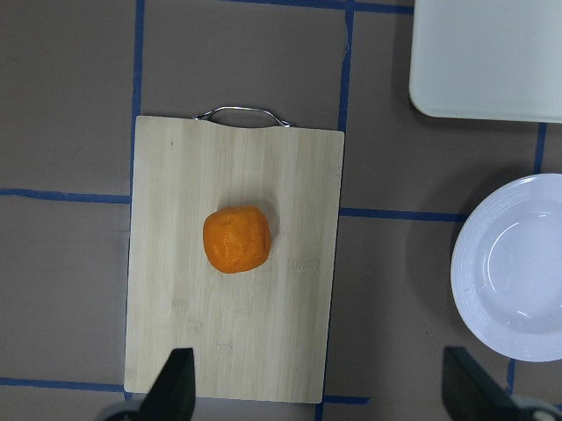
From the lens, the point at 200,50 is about four hundred seventy-one millimetres away.
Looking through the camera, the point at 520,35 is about four hundred seventy-one millimetres away.
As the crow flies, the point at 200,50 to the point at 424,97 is two hundred sixty-seven millimetres.
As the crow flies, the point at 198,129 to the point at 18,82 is two hundred seventeen millimetres.
